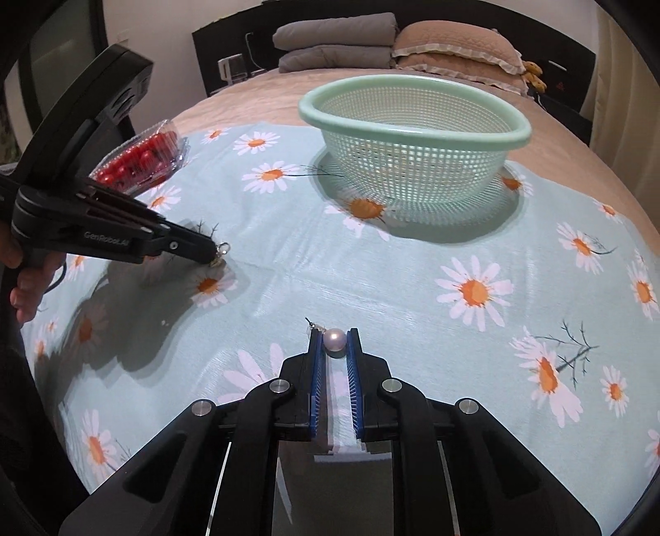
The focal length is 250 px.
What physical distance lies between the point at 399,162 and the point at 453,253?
7.1 centimetres

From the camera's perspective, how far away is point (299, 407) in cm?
7.0

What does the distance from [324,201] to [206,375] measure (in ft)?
0.508

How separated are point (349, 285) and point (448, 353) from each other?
7.0 centimetres

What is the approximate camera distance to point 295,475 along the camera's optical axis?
0.086 metres

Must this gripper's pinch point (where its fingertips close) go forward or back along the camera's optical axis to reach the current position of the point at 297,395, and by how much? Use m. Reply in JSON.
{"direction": "back", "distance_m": 0.055}

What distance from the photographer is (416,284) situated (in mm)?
149

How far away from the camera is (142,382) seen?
116 millimetres

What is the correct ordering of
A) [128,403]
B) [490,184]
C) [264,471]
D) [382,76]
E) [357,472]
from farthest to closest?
[382,76] → [490,184] → [128,403] → [357,472] → [264,471]

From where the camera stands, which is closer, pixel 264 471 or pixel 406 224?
pixel 264 471

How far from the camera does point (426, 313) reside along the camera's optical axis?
0.449 feet

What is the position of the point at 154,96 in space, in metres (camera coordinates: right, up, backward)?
(-1.331, 1.356, -1.222)

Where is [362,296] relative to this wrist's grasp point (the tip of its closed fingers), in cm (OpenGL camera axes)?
(1.8, 2.4, -1.8)

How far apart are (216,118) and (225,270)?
19.82 inches

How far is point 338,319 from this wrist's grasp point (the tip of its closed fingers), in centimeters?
1.5

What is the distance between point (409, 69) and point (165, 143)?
1.185 meters

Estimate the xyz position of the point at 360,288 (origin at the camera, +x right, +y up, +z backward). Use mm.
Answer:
(19, -9, -151)

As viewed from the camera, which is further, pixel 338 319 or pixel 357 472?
pixel 338 319

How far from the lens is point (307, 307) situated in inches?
5.72

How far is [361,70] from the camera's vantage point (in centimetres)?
82.2

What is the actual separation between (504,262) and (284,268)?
0.153 metres

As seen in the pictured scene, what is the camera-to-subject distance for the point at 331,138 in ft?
0.542

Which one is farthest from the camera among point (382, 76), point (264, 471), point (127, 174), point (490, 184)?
point (127, 174)

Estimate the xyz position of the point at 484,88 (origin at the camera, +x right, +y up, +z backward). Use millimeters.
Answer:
(628, 752, -667)

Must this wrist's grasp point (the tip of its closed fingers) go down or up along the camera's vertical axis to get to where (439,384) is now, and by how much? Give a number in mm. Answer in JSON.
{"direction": "down", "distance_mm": 18}

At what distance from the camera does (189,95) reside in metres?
1.523
